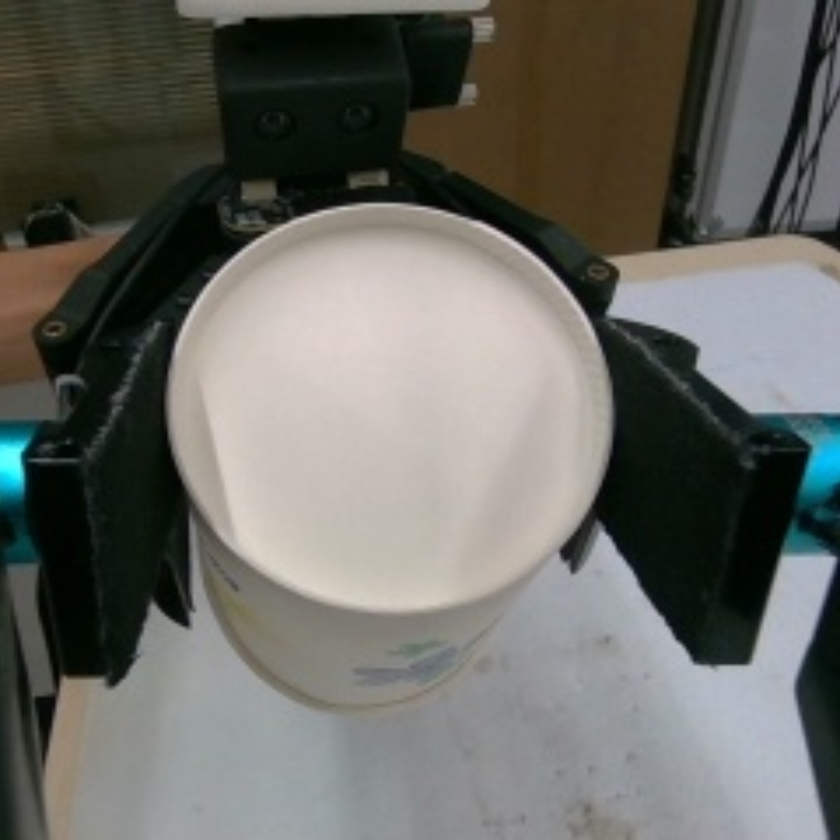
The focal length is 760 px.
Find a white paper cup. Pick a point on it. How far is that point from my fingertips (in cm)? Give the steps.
Where the fingertips would meet: pixel (381, 463), depth ~ 11.2 cm
White paper cup: pixel (390, 383), depth ~ 9.3 cm
Ahead = object depth - fingertip depth = 9.3 - 11.2 = -1.9 cm
Right of the fingertips ~ 0.0 cm
Down from the fingertips ~ -1.1 cm
Distance = sqrt(ahead**2 + right**2 + down**2) = sqrt((-1.9)**2 + 0.0**2 + (-1.1)**2) = 2.2 cm
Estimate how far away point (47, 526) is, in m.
0.072
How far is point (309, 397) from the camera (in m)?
0.092
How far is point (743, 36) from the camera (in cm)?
164.5
